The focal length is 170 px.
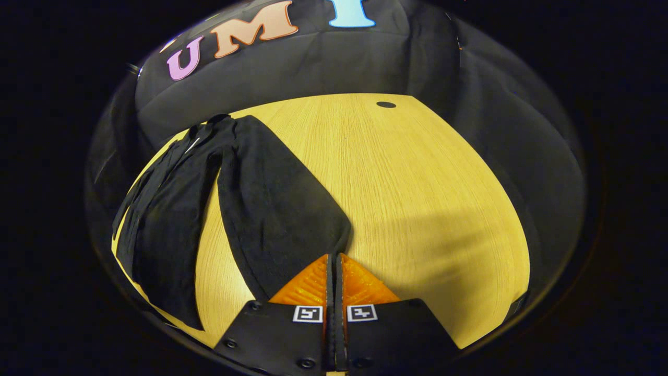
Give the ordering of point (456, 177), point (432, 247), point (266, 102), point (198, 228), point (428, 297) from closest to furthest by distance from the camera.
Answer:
point (428, 297) → point (432, 247) → point (198, 228) → point (456, 177) → point (266, 102)

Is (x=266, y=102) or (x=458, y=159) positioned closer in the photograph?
(x=458, y=159)

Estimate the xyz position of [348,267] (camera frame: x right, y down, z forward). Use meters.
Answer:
(0.014, 0.057, 0.128)

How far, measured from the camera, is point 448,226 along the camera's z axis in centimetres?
17.0

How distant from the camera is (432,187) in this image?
0.206 meters

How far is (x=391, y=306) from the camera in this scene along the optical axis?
0.226 ft

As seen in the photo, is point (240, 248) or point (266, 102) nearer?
point (240, 248)

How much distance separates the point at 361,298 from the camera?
87 millimetres

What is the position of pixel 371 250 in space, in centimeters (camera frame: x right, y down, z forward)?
(4.0, 5.1, 16.2)

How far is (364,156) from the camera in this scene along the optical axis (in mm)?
244

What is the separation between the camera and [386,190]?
0.673ft

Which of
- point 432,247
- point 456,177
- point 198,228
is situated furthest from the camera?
point 456,177

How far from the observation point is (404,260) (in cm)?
15.3

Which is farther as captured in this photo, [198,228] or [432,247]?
[198,228]

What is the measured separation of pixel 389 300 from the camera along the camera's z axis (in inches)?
3.18

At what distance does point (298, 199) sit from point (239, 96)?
678mm

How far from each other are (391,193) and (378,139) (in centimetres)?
13.2

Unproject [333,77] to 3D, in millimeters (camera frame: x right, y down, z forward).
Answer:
(9, -513, 453)

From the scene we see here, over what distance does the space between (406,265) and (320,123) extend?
327 millimetres

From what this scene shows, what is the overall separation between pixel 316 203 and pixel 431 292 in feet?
0.551

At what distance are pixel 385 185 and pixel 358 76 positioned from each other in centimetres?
54.0

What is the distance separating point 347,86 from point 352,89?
0.70 inches

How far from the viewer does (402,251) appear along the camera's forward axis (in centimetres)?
15.9
